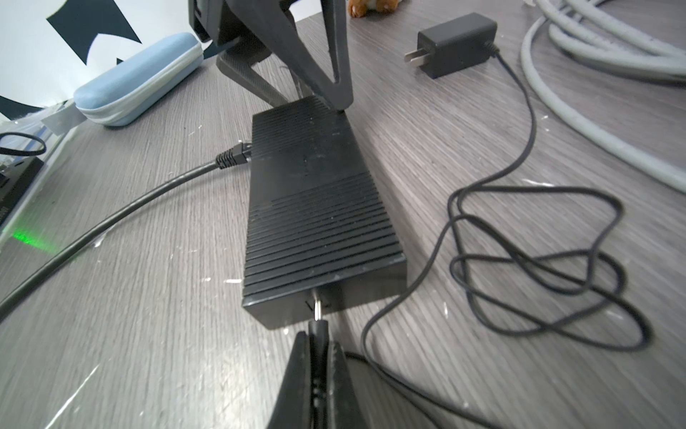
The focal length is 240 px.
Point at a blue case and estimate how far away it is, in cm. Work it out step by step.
Pixel: (118, 95)
Endpoints: (86, 116), (201, 47)
Size in the image = √((201 − 86)² + (116 − 47)²) = 134 px
Real size ≈ 17.0 cm
Distance from the camera = focal length × real size / size in the image = 240 × 17.0 / 134 = 30.4 cm
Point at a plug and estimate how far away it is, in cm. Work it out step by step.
Pixel: (453, 45)
Endpoints: (444, 23), (460, 70)
Size in the image = √((460 − 444)² + (70 − 23)²) = 50 px
Real size ≈ 4.0 cm
Distance from the camera = focal length × real size / size in the image = 240 × 4.0 / 50 = 19.2 cm
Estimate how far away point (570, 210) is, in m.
0.114
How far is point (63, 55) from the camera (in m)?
0.390
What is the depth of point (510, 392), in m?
0.082
